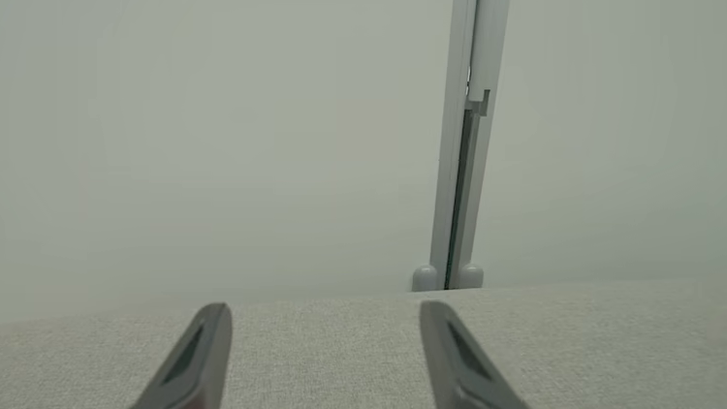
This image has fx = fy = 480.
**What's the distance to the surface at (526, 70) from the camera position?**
70.5cm

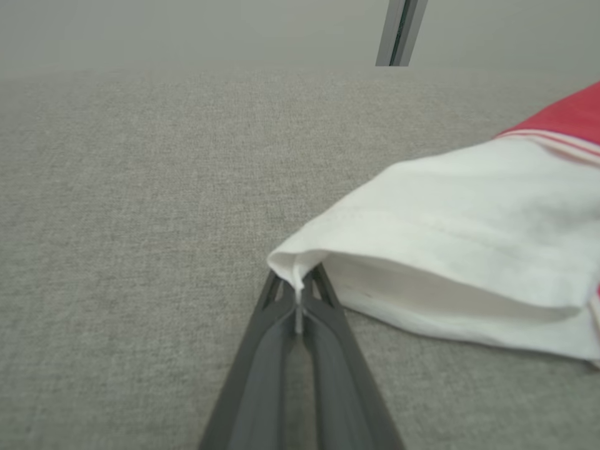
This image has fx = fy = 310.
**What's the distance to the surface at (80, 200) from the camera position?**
13.8cm

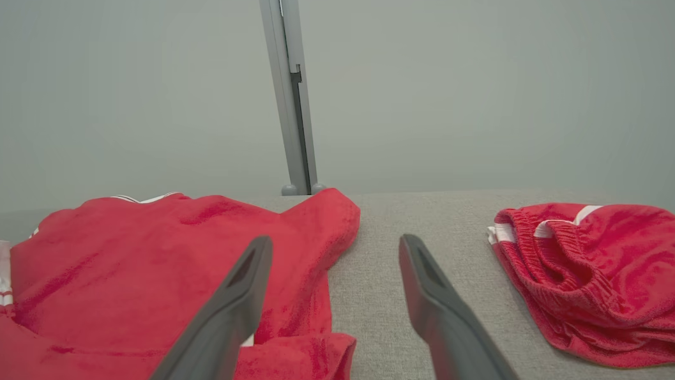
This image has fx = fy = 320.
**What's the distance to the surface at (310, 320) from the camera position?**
21.3cm

